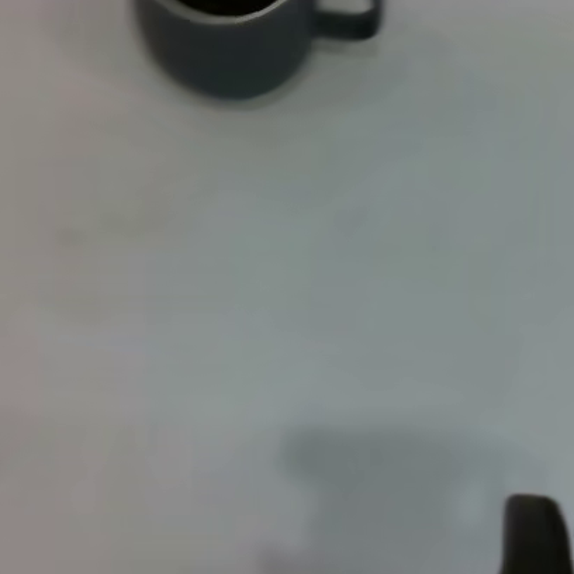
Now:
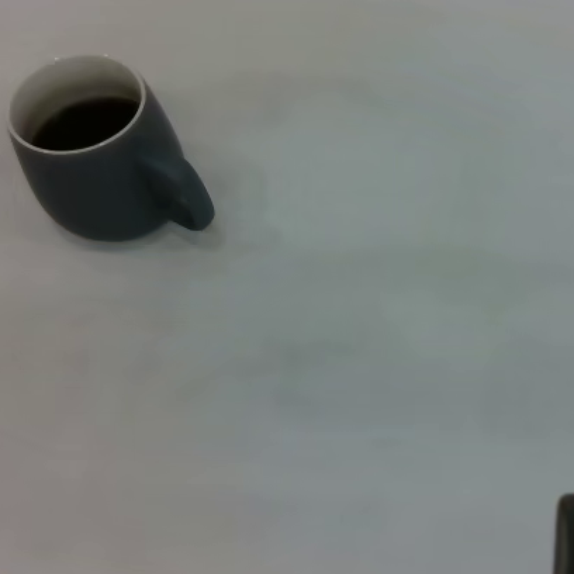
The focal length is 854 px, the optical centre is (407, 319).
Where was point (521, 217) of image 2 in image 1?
[364, 60]
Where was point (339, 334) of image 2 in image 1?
[139, 203]
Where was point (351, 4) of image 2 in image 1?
out of view
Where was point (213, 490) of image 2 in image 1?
out of view
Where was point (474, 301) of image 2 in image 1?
[302, 169]
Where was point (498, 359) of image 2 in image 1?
[324, 243]
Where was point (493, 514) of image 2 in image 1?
[304, 418]
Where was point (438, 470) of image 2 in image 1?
[249, 370]
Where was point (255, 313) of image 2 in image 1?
[32, 168]
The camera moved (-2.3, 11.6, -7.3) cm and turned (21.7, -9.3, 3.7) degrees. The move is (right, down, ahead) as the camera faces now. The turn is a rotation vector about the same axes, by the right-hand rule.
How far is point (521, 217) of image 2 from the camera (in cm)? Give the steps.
Same point in image 1: (364, 60)
Lens distortion: small
With the camera's turn undone = (364, 60) rotated by (-21.7, 9.3, -3.7) degrees = (498, 390)
Disparity in y = 390 - 217 = 173 px
Pixels from centre = 390 - 319 = 71 px
Depth = (focal length × move down - pixels from centre × move ahead) / disparity = (854 × 11.6 - 71 × (-7.3)) / 173 = (9906.4 - (-518.3)) / 173 = 10424.7 / 173 = 60.3 cm
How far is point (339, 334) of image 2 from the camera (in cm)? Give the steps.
Same point in image 1: (139, 203)
Lens distortion: small
With the camera's turn undone = (139, 203) rotated by (-21.7, 9.3, -3.7) degrees = (286, 543)
Disparity in y = 543 - 334 = 209 px
Pixels from centre = 543 - 319 = 224 px
Depth = (focal length × move down - pixels from centre × move ahead) / disparity = (854 × 11.6 - 224 × (-7.3)) / 209 = (9906.4 - (-1635.2)) / 209 = 11541.6 / 209 = 55.2 cm
